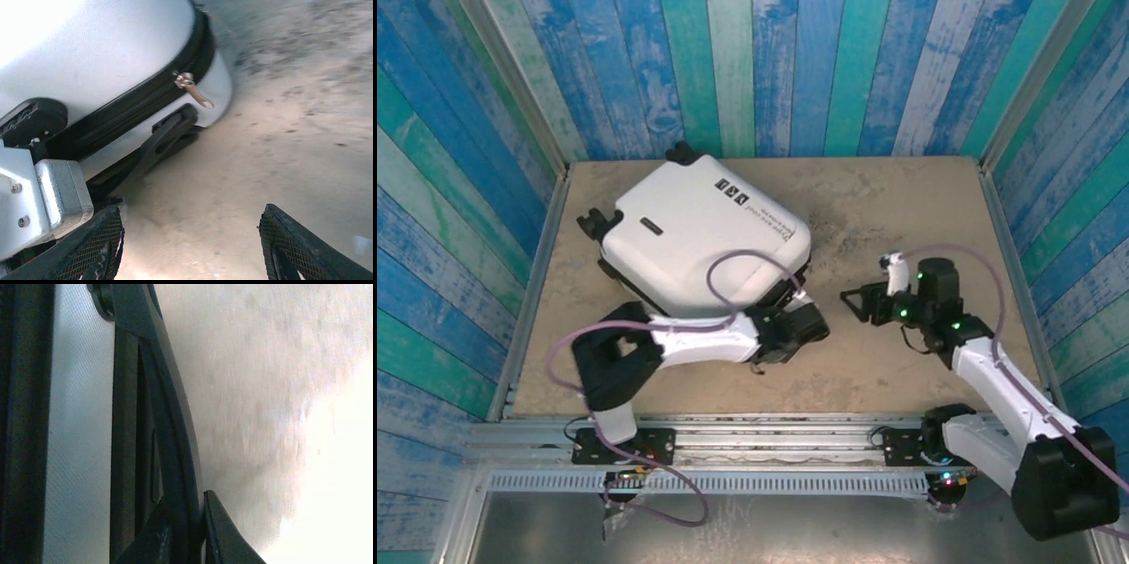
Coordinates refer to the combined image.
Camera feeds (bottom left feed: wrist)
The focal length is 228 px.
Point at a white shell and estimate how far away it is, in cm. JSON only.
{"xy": [75, 430], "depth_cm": 9.6}
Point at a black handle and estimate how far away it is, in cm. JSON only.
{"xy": [174, 435], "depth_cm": 7.1}
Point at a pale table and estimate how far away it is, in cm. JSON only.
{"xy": [262, 371], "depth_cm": 12.7}
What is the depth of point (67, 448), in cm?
9.2
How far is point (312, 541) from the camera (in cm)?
11.5
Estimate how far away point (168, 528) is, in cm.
6.6
